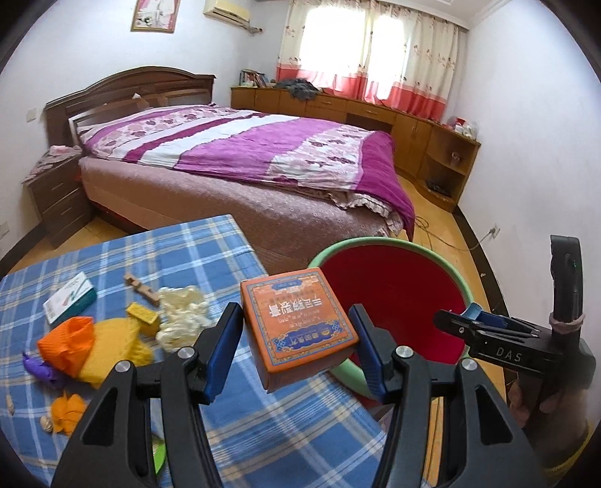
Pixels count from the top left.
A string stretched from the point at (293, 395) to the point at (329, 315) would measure 13.4 cm.
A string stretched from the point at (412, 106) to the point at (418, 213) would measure 174.5 cm.
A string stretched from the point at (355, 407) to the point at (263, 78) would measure 374.0 cm.
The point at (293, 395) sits 18.4 cm from the camera.
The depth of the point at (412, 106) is 236.9 cm.
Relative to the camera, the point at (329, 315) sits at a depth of 10.3 cm.
